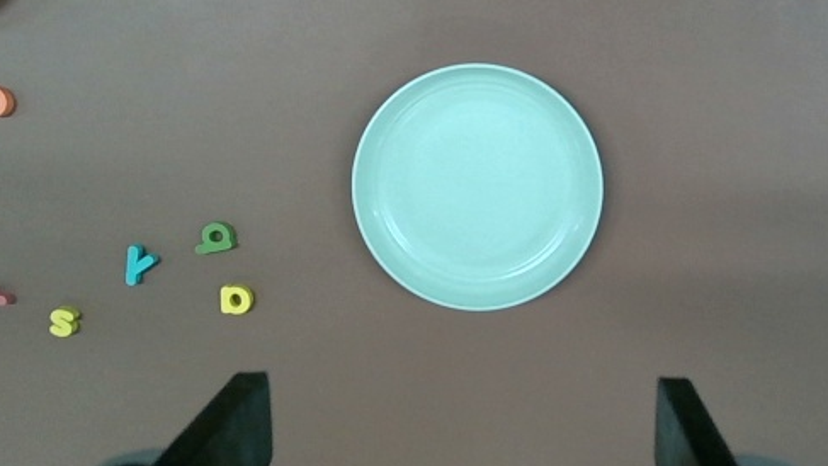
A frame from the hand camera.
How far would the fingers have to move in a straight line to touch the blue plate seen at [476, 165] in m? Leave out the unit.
0.376
